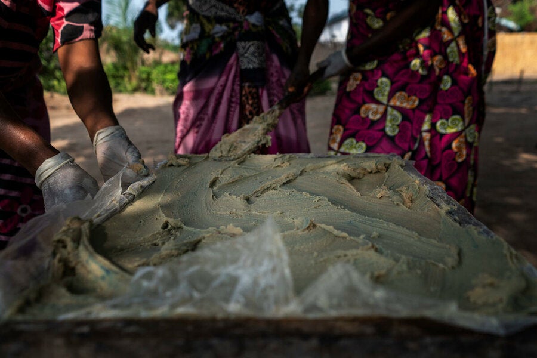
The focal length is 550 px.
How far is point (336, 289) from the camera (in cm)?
96.4
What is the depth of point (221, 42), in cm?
202.4
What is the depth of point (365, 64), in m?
1.989
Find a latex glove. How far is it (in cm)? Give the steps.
Pixel: (64, 181)
Endpoints: (35, 173), (98, 190)
Apparent size = sqrt((98 - 35)**2 + (190 - 173)**2) = 65 px
True size ~ 16.0 cm
Distance = focal length * true size / apparent size = 550 * 16.0 / 65 = 135.4 cm
